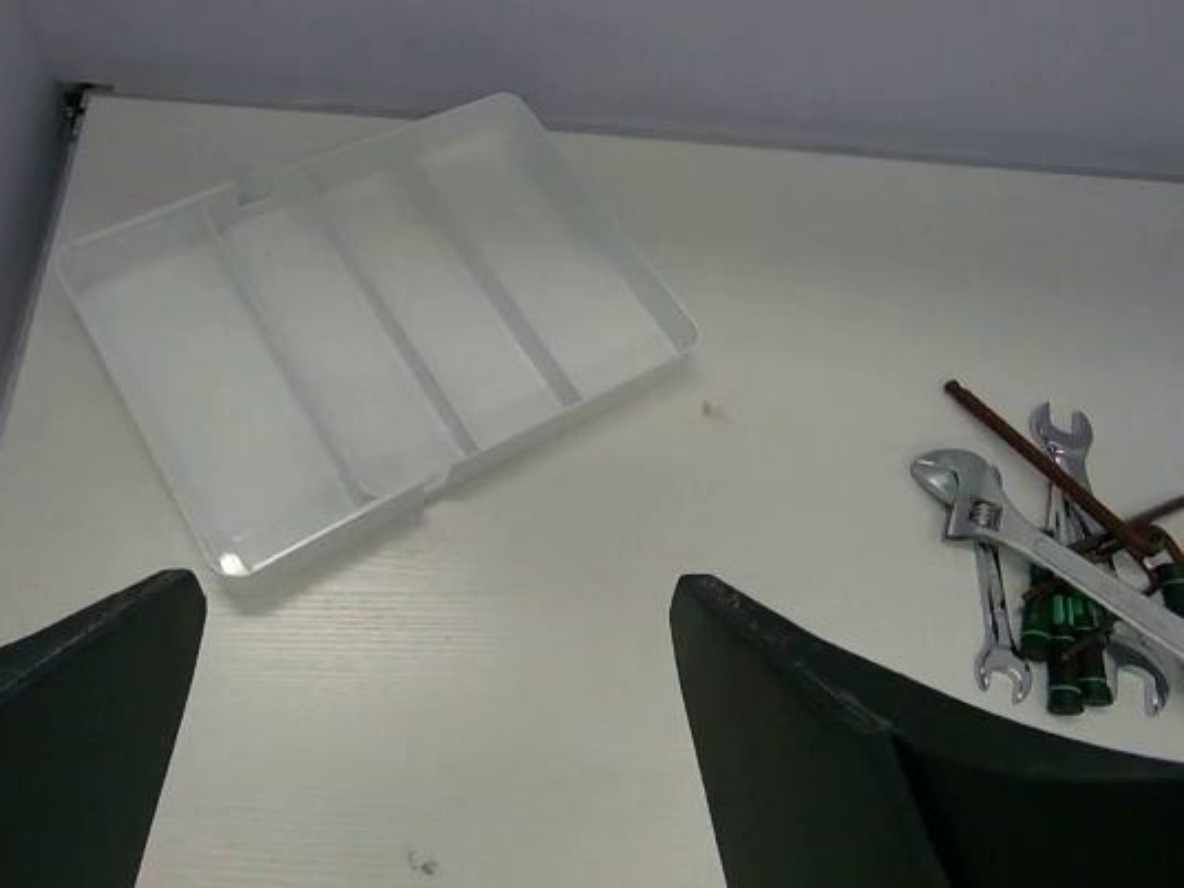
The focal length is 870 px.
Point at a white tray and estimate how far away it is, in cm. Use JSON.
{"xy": [328, 350], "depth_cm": 59.8}
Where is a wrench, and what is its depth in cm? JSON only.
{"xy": [979, 515], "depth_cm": 58.6}
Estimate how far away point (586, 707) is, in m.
0.518
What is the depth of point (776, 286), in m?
0.658
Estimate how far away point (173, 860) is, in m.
0.467
